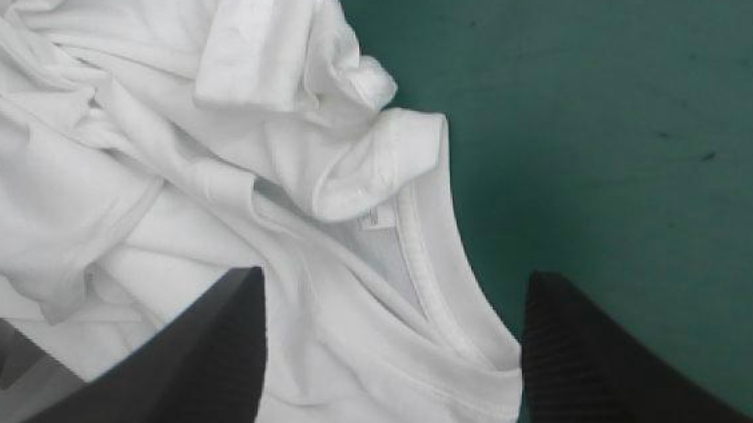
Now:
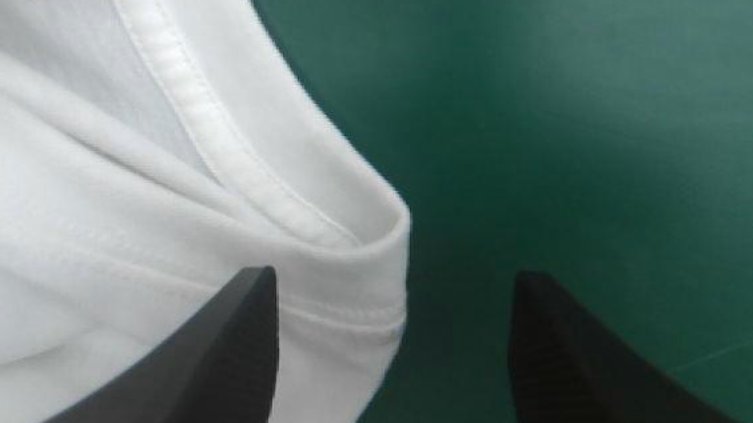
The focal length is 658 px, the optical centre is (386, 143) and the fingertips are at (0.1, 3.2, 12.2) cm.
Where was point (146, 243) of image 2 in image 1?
[394, 354]
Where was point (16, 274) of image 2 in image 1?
[334, 359]
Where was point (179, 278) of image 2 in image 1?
[406, 374]
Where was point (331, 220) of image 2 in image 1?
[484, 355]
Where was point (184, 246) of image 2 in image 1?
[412, 358]
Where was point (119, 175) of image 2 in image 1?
[389, 318]
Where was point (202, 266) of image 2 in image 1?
[418, 369]
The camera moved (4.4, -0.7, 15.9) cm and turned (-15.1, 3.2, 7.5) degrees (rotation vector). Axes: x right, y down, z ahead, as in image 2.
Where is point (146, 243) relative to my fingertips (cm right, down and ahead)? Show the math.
Match in image 1: (394, 354)
Lens distortion: small
Without the rotation = (394, 354) rotated by (15.1, -3.2, -7.5) degrees = (373, 174)
Disparity in x = 373 − 146 = 227 px
Pixels from centre = 373 − 386 = -13 px
Depth = (focal length × move right − pixels from centre × move ahead) / disparity = (658 × 4.4 − (-13) × 15.9) / 227 = (2895.2 − (-206.7)) / 227 = 3101.9 / 227 = 13.7 cm
Right of the camera = (x − centre x) × depth / focal length = (146 − 386) × 13.7 / 658 = -5.0 cm
Down from the camera = (y − centre y) × depth / focal length = (243 − 143) × 13.7 / 658 = 2.1 cm
Offset = (right, down, depth) − fingertips = (-5.0, 2.1, 13.7) − (0.1, 3.2, 12.2) = (-5.1, -1.1, 1.5) cm
Is that point where the fingertips would close? no
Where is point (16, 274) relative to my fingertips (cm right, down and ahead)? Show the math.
Match in image 1: (334, 359)
Lens distortion: small
Without the rotation = (334, 359) rotated by (15.1, -3.2, -7.5) degrees = (317, 186)
Disparity in x = 317 − 16 = 301 px
Pixels from centre = 317 − 386 = -69 px
Depth = (focal length × move right − pixels from centre × move ahead) / disparity = (658 × 4.4 − (-69) × 15.9) / 301 = (2895.2 − (-1097.1)) / 301 = 3992.3 / 301 = 13.3 cm
Right of the camera = (x − centre x) × depth / focal length = (16 − 386) × 13.3 / 658 = -7.5 cm
Down from the camera = (y − centre y) × depth / focal length = (274 − 143) × 13.3 / 658 = 2.6 cm
Offset = (right, down, depth) − fingertips = (-7.5, 2.6, 13.3) − (0.1, 3.2, 12.2) = (-7.6, -0.6, 1.1) cm
Is that point where the fingertips would close? no
